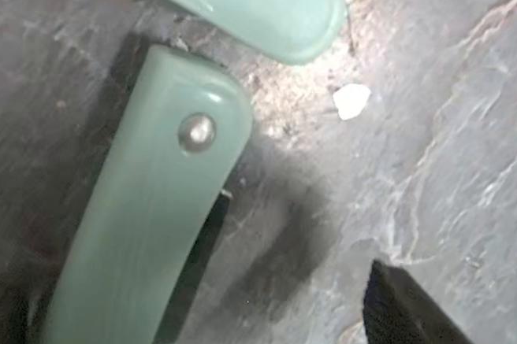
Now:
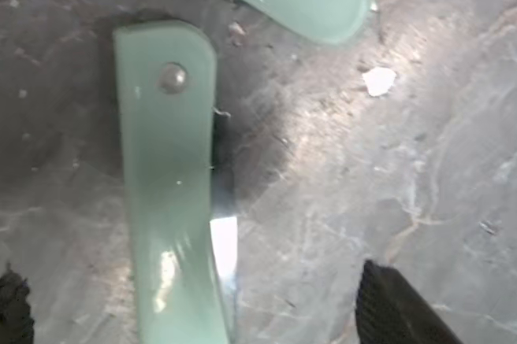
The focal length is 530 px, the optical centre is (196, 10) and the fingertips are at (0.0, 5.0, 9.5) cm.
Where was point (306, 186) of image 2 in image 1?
[269, 233]
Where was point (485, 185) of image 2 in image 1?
[468, 213]
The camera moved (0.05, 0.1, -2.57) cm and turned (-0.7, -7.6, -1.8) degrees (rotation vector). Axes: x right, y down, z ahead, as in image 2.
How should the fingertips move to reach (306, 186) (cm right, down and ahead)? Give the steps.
Match in image 1: (269, 233)
Lens distortion: small
With the camera's turn undone = (269, 233) rotated by (0.7, 7.6, 1.8) degrees = (335, 235)
Parallax in y = 235 - 186 = 49 px
Pixels from centre = 235 - 10 = 225 px
Depth = (focal length · move down - pixels from centre · move ahead) / parallax = (530 · 0.1 - 225 · (-2.57)) / 49 = (53 - (-578.25)) / 49 = 631.25 / 49 = 12.9 cm
Right of the camera ≈ 2.7 cm
Down from the camera ≈ 4.0 cm
Offset = (right, down, depth) - fingertips = (2.7, 4.0, 12.9) - (0.0, 5.0, 9.5) = (2.7, -1.0, 3.4) cm
Between the fingers? no
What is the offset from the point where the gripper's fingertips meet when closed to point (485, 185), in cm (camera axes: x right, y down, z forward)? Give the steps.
Match in image 1: (468, 213)
Lens distortion: small
With the camera's turn undone = (468, 213) rotated by (0.7, 7.6, 1.8) degrees = (555, 232)
Parallax in x = 555 - 485 = 70 px
Pixels from centre = 555 - 196 = 359 px
Depth = (focal length · move right - pixels from centre · move ahead) / parallax = (530 · 0.05 - 359 · (-2.57)) / 70 = (26.5 - (-922.63)) / 70 = 949.13 / 70 = 13.6 cm
Right of the camera ≈ 7.4 cm
Down from the camera ≈ 4.2 cm
Offset = (right, down, depth) - fingertips = (7.4, 4.2, 13.6) - (0.0, 5.0, 9.5) = (7.4, -0.8, 4.1) cm
Between the fingers? no
